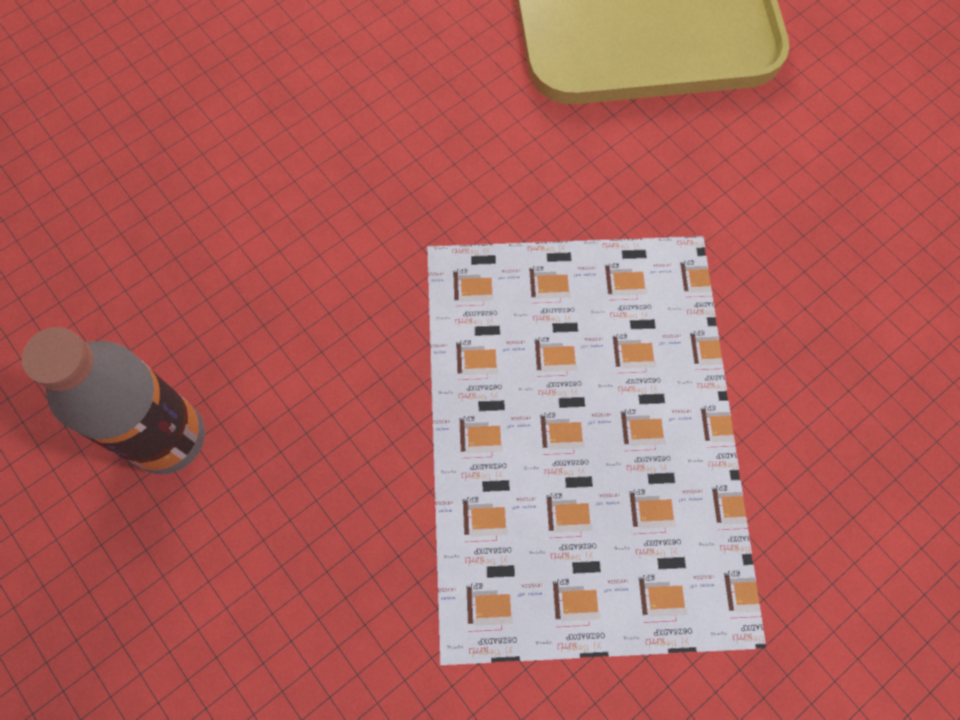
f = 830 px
Verify: pixel <113, 429> has smaller depth from the camera than pixel <642, 263>.

Yes.

Need depth of pixel <665, 623> from the camera.

About 54.3 centimeters.

So how far away from us is the bottle near <114, 400> in this picture?

About 45.2 centimeters.

How far away does pixel <528, 599> sit from the point where this was shot?

About 54.6 centimeters.

